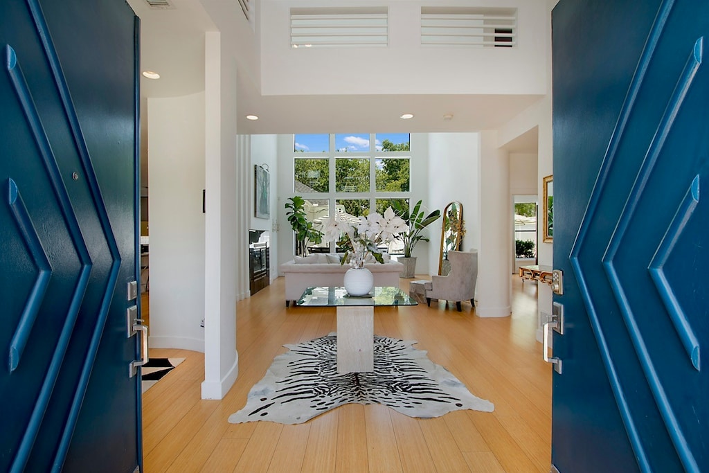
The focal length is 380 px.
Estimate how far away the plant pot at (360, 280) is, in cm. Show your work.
Edges: (343, 281), (373, 281)
True size: about 28.5 cm
Size in pixels = 373 - 343 = 30 px
Distance from the camera = focal length * true size / size in pixels = 380 * 28.5 / 30 = 361.0 cm
